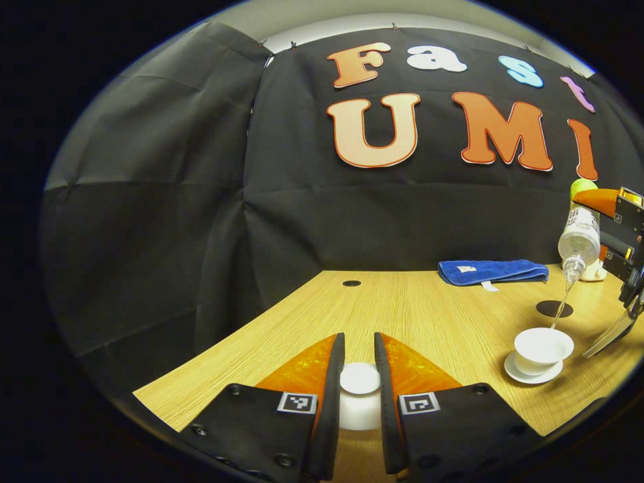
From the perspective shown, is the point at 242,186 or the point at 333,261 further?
the point at 333,261

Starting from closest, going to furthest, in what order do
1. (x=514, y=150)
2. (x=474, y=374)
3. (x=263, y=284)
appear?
1. (x=474, y=374)
2. (x=514, y=150)
3. (x=263, y=284)

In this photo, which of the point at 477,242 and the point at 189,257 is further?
the point at 477,242

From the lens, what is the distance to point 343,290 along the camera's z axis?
0.603 meters

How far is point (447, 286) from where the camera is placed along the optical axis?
53.7cm

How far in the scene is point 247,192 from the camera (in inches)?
28.43

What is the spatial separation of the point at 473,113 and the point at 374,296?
2.435 feet

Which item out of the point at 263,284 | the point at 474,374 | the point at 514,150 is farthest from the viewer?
the point at 263,284

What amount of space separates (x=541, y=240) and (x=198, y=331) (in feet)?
3.777

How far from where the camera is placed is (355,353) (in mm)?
283

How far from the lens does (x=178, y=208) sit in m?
0.475

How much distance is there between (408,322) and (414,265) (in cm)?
36.8

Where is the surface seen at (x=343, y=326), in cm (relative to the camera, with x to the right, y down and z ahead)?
(3.6, 18.4, 38.1)

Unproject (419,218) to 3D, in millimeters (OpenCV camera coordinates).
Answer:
(315, -88, 643)

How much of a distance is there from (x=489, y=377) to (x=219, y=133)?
90.9cm

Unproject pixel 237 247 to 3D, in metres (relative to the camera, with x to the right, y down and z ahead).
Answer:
(-0.286, 0.023, 0.681)

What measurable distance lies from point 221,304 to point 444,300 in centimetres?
63.7

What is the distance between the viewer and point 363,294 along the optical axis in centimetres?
54.8

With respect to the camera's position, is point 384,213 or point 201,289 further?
point 384,213

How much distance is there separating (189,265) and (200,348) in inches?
11.01

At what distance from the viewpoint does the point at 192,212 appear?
52.0cm

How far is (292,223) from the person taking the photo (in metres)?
0.753

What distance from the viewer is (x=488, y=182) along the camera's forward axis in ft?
1.670
